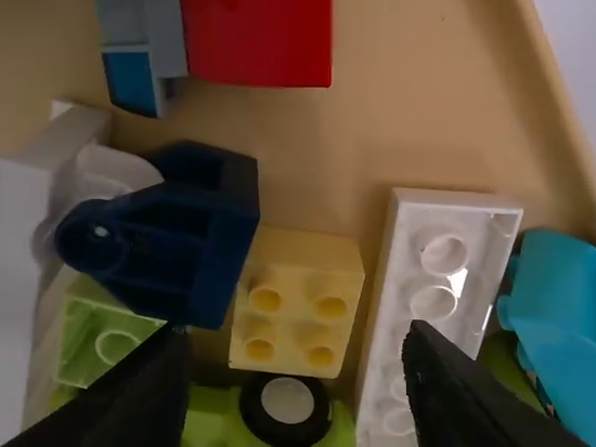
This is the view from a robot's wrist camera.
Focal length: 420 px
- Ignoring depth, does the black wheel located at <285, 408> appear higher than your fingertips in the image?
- no
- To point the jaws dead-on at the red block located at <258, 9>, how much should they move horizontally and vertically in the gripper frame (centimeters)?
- 0.7 centimeters to the left and 6.9 centimeters up
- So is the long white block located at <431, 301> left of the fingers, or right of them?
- right
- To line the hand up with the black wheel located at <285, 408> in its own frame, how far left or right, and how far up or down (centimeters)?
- 0.3 centimeters to the left and 4.6 centimeters down
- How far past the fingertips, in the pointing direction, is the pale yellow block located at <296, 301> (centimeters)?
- about 1.7 centimeters
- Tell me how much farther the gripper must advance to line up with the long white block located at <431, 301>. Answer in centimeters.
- about 2.7 centimeters
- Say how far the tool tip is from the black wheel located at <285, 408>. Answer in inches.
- about 1.9 inches
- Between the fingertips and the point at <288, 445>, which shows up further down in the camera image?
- the point at <288, 445>
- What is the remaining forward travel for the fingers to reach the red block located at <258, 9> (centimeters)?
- about 1.4 centimeters
